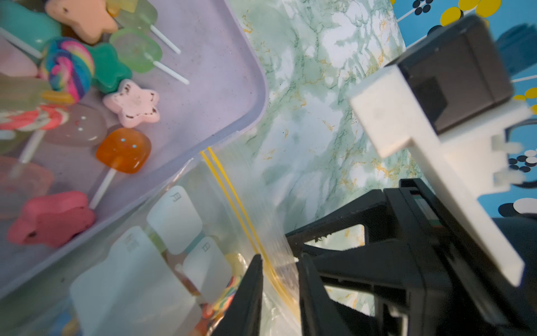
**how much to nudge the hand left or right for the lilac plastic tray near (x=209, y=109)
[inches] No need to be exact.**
2 left

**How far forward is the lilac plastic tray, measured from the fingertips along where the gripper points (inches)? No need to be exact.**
3

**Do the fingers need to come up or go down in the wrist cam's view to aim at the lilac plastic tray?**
up

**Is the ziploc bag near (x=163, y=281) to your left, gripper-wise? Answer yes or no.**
Yes.

